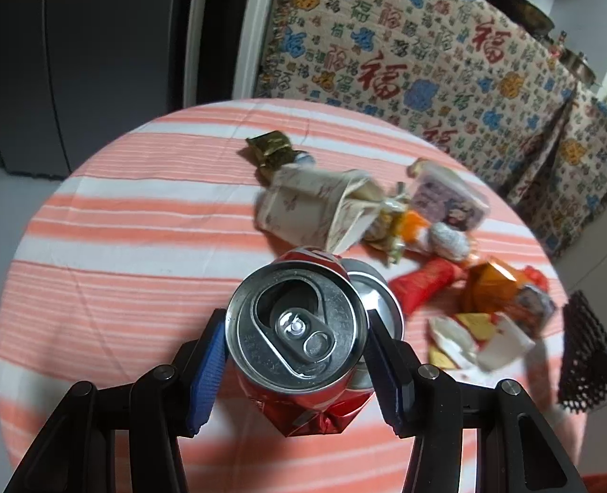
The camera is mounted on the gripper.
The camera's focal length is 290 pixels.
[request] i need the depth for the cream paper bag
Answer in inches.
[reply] 7.9
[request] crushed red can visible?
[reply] Yes.
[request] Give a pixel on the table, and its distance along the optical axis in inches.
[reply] x=117, y=259, 7.4 inches
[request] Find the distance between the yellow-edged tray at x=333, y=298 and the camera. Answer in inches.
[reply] Yellow-edged tray not found.
